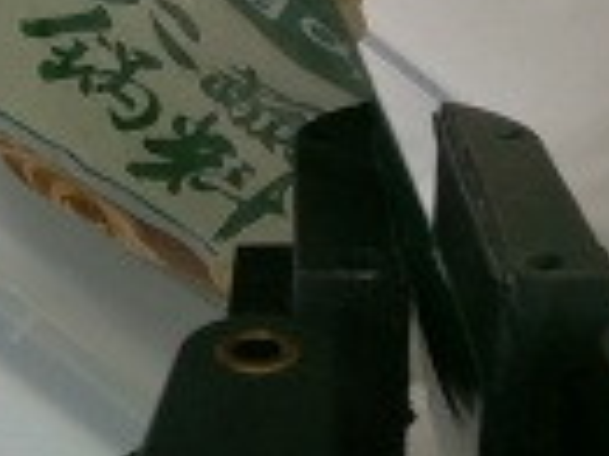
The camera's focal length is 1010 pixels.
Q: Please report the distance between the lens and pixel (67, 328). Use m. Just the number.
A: 0.222
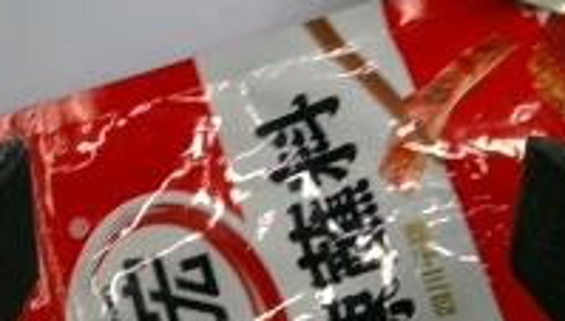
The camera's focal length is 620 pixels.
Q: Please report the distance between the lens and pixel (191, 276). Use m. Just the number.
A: 0.178
